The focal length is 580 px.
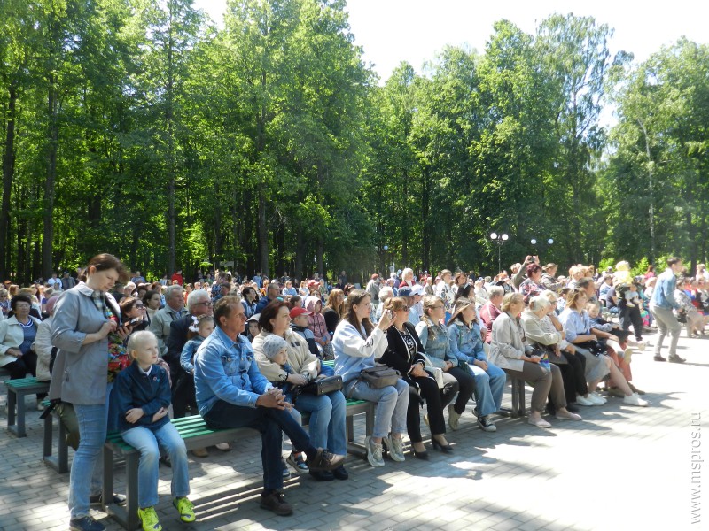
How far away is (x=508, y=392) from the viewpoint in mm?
8516

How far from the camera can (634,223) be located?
37.8 metres

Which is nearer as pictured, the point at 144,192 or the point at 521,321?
the point at 521,321

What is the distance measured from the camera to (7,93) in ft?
80.0

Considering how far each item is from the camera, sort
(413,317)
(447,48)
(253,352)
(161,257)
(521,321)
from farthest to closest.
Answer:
(447,48) → (161,257) → (413,317) → (521,321) → (253,352)

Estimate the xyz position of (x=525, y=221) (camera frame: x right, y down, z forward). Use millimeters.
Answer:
(10853, -2776, 36594)

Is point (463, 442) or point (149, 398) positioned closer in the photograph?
point (149, 398)

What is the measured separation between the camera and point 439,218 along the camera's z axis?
4062 centimetres

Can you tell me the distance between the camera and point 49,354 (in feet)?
20.9

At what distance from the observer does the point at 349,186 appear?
31625 mm

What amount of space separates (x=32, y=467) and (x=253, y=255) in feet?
109

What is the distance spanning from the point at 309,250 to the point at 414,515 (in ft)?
124

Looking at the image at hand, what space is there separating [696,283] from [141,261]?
87.2 ft

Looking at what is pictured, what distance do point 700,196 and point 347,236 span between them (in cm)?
2226

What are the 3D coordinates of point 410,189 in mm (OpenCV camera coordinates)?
(4231, -5697, 43469)

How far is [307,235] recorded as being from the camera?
35.5 meters

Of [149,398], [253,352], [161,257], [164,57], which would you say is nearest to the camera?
[149,398]

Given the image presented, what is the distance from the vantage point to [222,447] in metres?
5.86

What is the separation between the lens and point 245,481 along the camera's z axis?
4949 mm

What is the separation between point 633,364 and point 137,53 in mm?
23258

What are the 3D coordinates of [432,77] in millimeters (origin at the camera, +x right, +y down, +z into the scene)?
(5641, -13700, 42062)

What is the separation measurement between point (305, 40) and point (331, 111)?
3943 millimetres

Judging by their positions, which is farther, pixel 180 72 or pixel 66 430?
pixel 180 72
